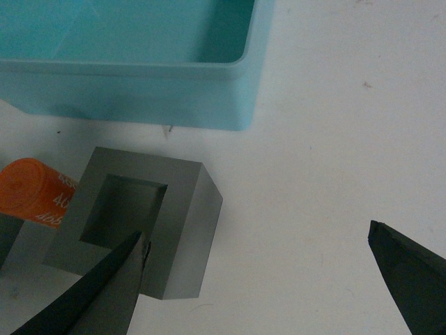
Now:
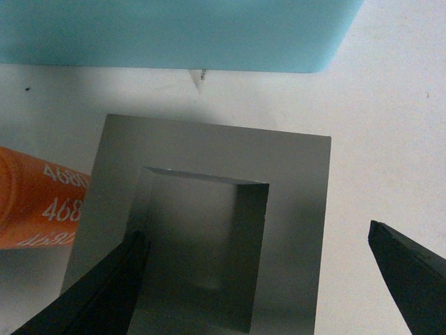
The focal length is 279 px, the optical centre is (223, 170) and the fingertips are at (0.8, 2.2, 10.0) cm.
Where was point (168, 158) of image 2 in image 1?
[121, 170]
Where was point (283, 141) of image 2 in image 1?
[178, 163]
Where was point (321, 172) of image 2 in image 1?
[192, 180]
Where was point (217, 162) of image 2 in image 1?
[145, 173]
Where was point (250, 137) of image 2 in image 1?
[164, 161]
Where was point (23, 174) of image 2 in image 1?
[47, 175]
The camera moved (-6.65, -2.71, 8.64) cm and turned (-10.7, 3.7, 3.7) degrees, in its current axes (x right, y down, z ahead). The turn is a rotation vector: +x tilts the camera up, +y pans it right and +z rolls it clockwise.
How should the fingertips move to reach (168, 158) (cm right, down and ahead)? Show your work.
In image 1: (121, 170)
Lens distortion: small
With the camera's turn undone = (121, 170) rotated by (10.7, -3.7, -3.7) degrees = (97, 124)
Parallax in x = 97 - 168 = -71 px
Pixels from centre = 97 - 223 = -126 px
Depth = (focal length * move right - pixels from centre * move ahead) / parallax = (279 * (-6.65) - (-126) * 8.64) / (-71) = (-1855.35 - (-1088.64)) / (-71) = -766.71 / (-71) = 10.8 cm
Right of the camera = (x - centre x) * depth / focal length = (168 - 223) * 10.8 / 279 = -2.1 cm
Down from the camera = (y - centre y) * depth / focal length = (158 - 170) * 10.8 / 279 = -0.5 cm
From the fingertips = (right, down, depth) - fingertips = (-2.1, -0.5, 10.8) - (0.8, 2.2, 10.0) = (-2.9, -2.7, 0.8) cm
Between the fingers? no
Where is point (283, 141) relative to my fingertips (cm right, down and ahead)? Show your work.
In image 1: (178, 163)
Lens distortion: small
With the camera's turn undone = (178, 163) rotated by (10.7, -3.7, -3.7) degrees = (156, 113)
Parallax in x = 156 - 283 = -127 px
Pixels from centre = 156 - 223 = -67 px
Depth = (focal length * move right - pixels from centre * move ahead) / parallax = (279 * (-6.65) - (-67) * 8.64) / (-127) = (-1855.35 - (-578.88)) / (-127) = -1276.47 / (-127) = 10.1 cm
Right of the camera = (x - centre x) * depth / focal length = (283 - 223) * 10.1 / 279 = 2.2 cm
Down from the camera = (y - centre y) * depth / focal length = (141 - 170) * 10.1 / 279 = -1.0 cm
From the fingertips = (right, down, depth) - fingertips = (2.2, -1.0, 10.1) - (0.8, 2.2, 10.0) = (1.4, -3.2, 0.1) cm
Between the fingers? no
